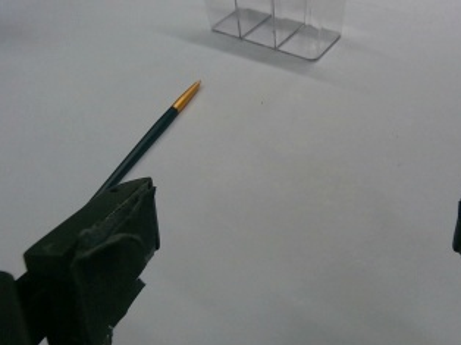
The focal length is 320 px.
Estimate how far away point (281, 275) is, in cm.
17.2
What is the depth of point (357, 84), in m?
0.27
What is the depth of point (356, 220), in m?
0.19
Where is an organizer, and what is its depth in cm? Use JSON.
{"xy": [294, 25], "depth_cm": 30.8}
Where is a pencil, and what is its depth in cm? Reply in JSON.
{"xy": [166, 119], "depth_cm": 24.6}
